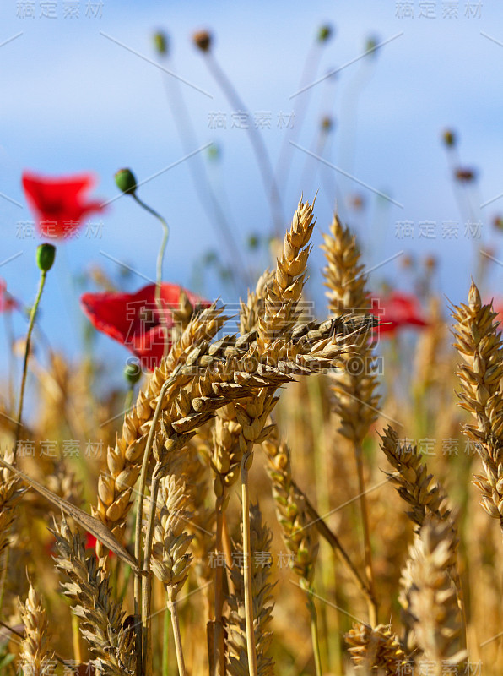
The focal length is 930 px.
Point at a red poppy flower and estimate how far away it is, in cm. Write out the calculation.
Pixel: (137, 318)
Opposite edges: (83, 311), (207, 306)
Size in the image = √((207 − 83)² + (311 − 306)²) = 124 px
Actual size ≈ 5.9 cm
Depth = focal length × actual size ÷ size in the image = 930 × 5.9 ÷ 124 = 44.2 cm
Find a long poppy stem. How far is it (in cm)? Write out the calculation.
Pixel: (27, 358)
Opposite edges: (15, 456), (42, 270)
Size in the image = √((42 − 15)² + (456 − 270)²) = 188 px
Actual size ≈ 7.7 cm
Depth = focal length × actual size ÷ size in the image = 930 × 7.7 ÷ 188 = 38.1 cm
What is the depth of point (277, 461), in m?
0.377
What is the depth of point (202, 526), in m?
0.380
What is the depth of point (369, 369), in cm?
40.3
